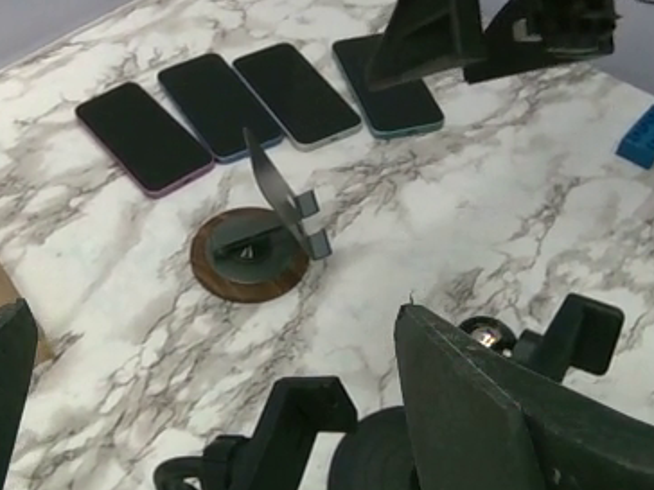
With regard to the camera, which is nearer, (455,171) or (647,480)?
(647,480)

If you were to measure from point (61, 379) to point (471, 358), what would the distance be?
0.427 metres

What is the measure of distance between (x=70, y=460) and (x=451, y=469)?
38.9cm

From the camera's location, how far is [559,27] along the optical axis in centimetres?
35.3

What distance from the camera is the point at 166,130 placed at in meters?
0.637

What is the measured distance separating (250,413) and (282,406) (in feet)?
0.774

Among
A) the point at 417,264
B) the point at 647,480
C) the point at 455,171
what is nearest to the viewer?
the point at 647,480

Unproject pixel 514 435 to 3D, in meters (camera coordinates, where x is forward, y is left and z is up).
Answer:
(0.090, -0.023, -0.023)

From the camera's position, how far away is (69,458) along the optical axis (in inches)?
17.41

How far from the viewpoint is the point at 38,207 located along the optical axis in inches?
22.82

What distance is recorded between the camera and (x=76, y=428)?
45.6 cm

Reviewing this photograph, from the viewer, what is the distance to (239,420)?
46.8 cm

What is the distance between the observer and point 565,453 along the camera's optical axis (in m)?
0.078

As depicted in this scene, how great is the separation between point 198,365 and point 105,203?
7.13 inches

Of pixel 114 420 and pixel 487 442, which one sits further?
pixel 114 420

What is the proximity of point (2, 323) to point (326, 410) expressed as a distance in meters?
0.145

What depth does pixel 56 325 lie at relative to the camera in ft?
1.658

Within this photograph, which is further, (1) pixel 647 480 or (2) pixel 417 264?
(2) pixel 417 264

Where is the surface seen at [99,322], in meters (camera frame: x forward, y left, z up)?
(0.510, 0.170, -0.058)

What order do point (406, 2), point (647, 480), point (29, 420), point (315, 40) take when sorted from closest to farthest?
point (647, 480), point (406, 2), point (29, 420), point (315, 40)

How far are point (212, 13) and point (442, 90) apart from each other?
0.273m

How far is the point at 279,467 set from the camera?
241 mm

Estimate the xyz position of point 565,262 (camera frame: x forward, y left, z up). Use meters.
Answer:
(0.573, -0.184, -0.014)
